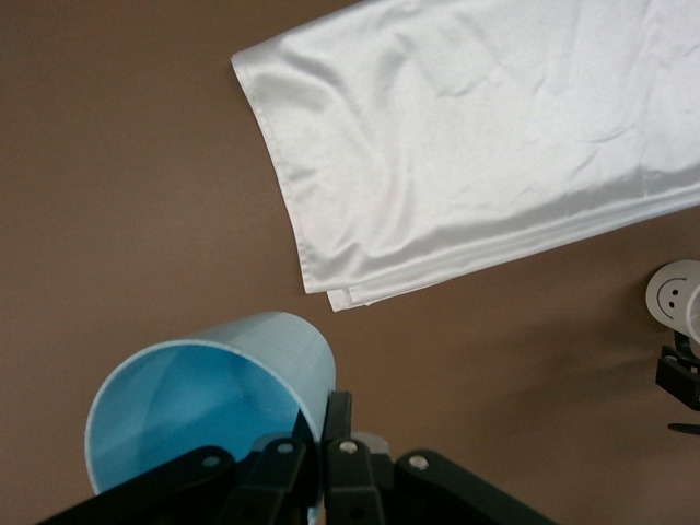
d_depth(pixel (358, 373), pixel (127, 384)) (cm):
44
which farther pixel (292, 290) or pixel (234, 412):
pixel (292, 290)
farther from lens, pixel (268, 322) or pixel (661, 160):
pixel (661, 160)
est. distance pixel (268, 322) to pixel (80, 60) (cm):
58
pixel (292, 290) / pixel (127, 384) distance (cm):
43
depth at pixel (80, 60) (cm):
54
